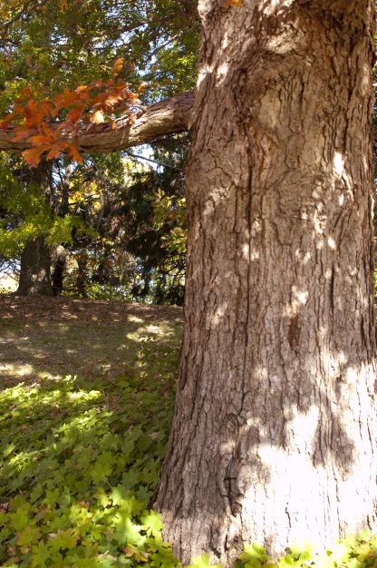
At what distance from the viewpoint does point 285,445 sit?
269cm

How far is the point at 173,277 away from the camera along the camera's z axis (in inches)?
645

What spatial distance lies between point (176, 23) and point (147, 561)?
26.1ft

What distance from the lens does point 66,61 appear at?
30.4 ft

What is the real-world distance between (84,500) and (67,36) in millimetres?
8160

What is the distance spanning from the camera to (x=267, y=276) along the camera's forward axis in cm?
282

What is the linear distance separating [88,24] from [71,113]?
6.40 metres

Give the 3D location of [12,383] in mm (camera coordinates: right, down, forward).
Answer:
(-2357, 1327, 6805)

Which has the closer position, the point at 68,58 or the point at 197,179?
the point at 197,179

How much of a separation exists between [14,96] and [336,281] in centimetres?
789

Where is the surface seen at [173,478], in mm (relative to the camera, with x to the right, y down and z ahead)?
(-84, 1095, 2867)

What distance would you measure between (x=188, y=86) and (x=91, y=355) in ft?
17.4

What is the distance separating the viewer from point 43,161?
13.1 metres

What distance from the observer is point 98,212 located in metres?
16.2

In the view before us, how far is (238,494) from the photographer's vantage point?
2666 mm

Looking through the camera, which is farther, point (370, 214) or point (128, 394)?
point (128, 394)

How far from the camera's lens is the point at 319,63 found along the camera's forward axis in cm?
276

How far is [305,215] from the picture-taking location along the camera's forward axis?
2.82 m

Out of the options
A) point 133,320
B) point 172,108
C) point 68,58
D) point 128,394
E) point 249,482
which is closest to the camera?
point 249,482

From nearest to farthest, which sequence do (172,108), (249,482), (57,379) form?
(249,482) < (172,108) < (57,379)

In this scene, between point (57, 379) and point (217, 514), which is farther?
point (57, 379)

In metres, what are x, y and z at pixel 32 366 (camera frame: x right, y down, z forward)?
(-2.35, 1.23, 7.65)

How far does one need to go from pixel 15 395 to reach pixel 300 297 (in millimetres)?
4357
